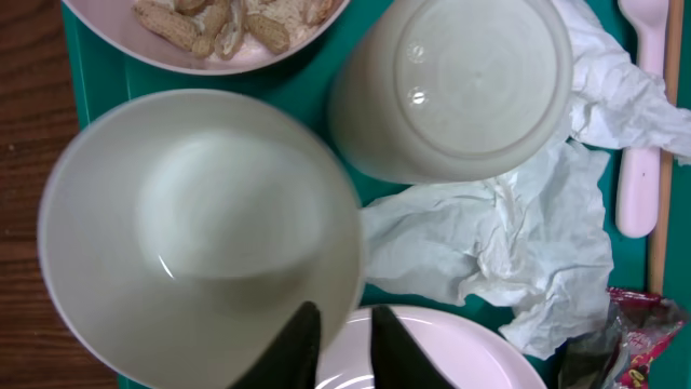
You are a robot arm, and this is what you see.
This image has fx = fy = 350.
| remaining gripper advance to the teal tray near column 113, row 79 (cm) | 10 |
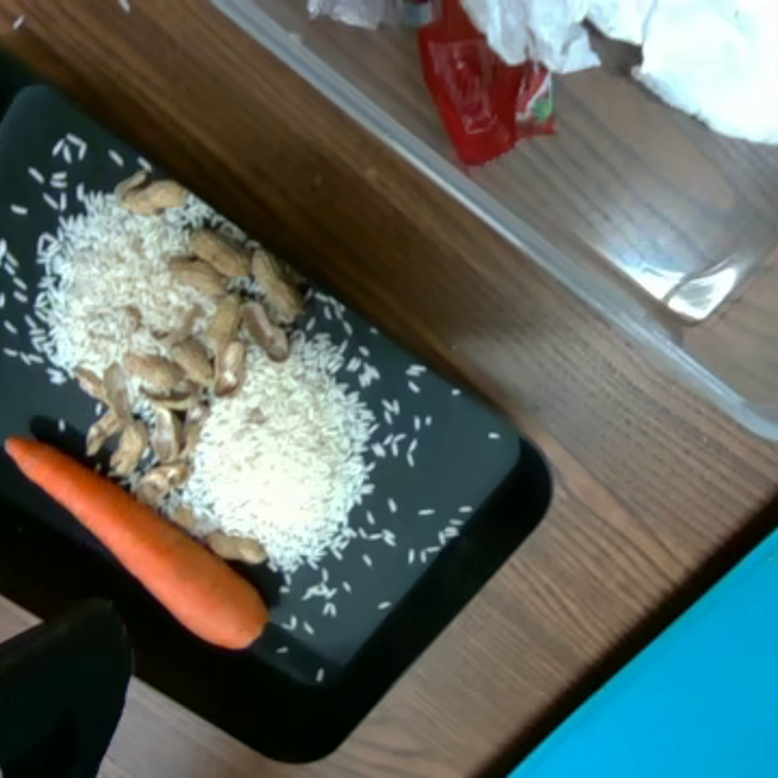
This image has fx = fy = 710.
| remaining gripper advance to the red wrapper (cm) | 18 |
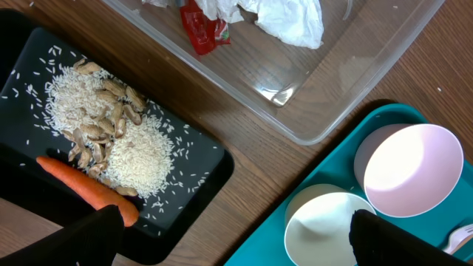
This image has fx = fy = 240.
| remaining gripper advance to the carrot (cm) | 15 |
